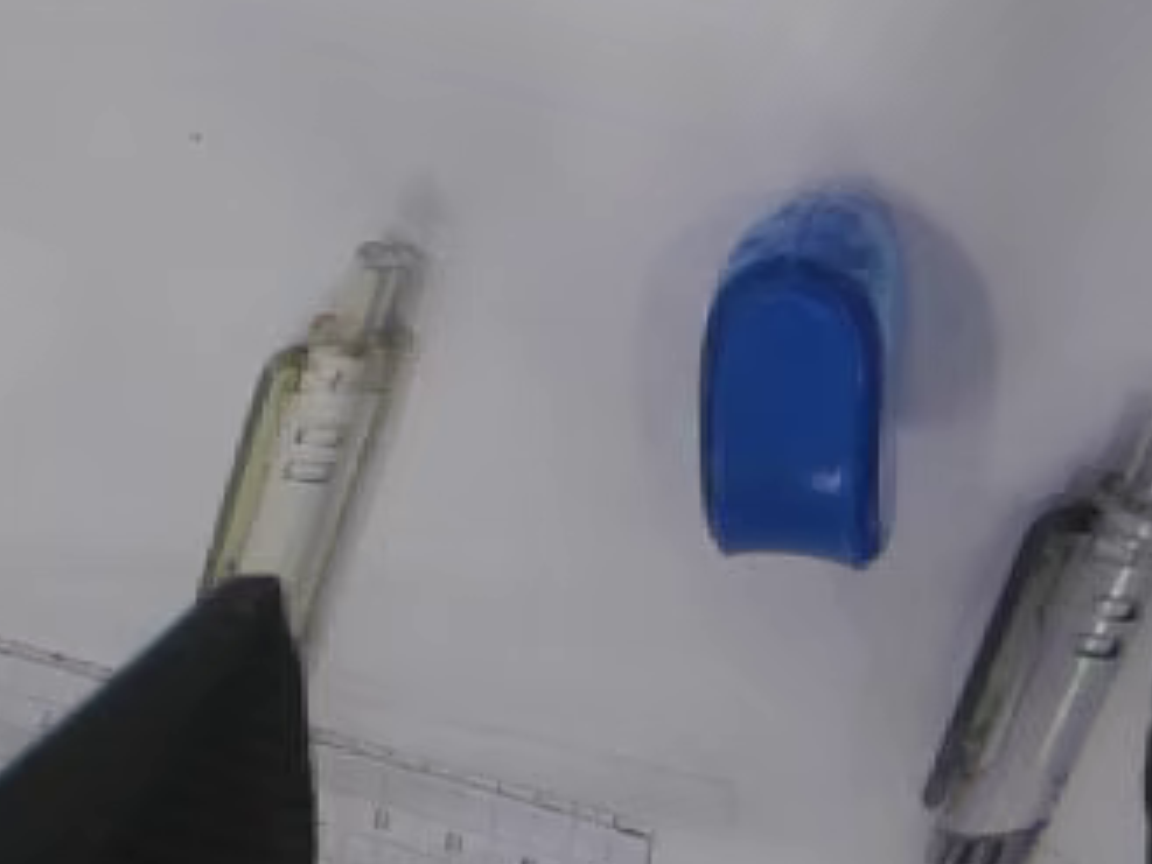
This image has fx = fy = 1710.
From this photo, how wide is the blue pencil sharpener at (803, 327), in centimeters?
1.9cm
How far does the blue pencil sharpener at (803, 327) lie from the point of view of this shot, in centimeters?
17.1cm
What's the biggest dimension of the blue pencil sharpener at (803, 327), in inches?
1.6in
